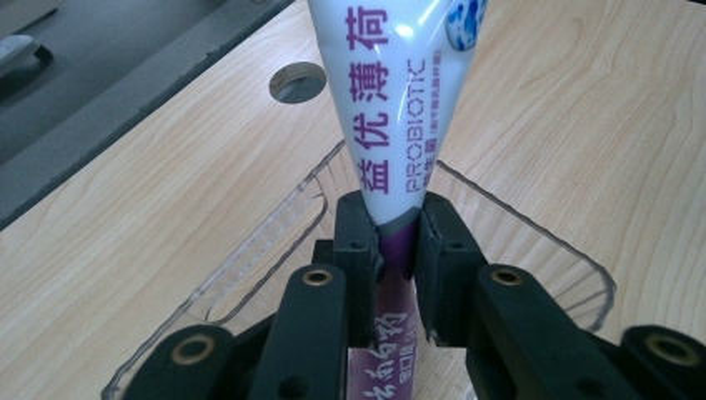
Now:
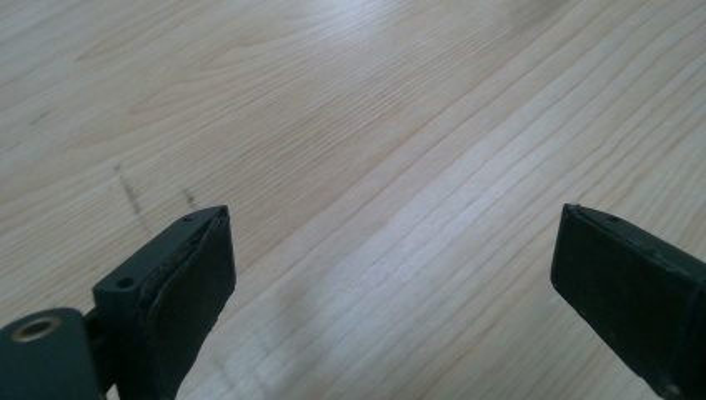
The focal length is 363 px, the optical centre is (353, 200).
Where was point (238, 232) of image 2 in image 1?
out of view
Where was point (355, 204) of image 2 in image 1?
out of view
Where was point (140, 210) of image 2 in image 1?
out of view
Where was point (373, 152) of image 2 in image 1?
out of view
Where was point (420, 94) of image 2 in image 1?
out of view
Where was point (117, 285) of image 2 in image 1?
on the gripper
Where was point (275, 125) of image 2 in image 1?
out of view
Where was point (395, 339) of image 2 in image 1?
out of view
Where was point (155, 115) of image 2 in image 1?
out of view
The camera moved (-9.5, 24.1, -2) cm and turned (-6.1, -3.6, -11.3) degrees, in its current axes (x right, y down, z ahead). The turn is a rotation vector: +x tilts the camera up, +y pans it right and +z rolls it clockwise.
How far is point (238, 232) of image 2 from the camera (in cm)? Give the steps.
In image 1: out of view, so can't triangulate
Depth by eye ≈ 14.7 cm
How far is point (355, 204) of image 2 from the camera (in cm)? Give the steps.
In image 1: out of view, so can't triangulate
Depth by eye ≈ 14.7 cm
